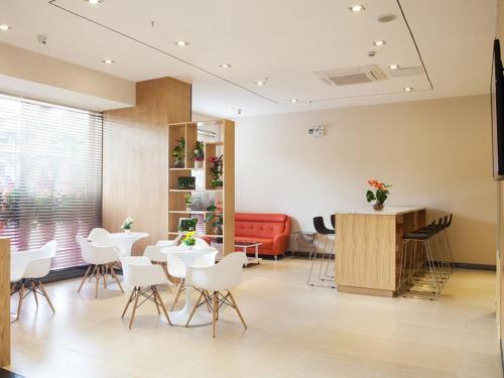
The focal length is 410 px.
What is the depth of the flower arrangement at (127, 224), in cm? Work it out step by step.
Edges: (130, 216), (125, 232)
True span ≈ 26.1 cm
Span in the image = √((130 − 125)² + (232 − 216)²) = 17 px
Distance = focal length × true span / span in the image = 410 × 26.1 / 17 = 629.5 cm
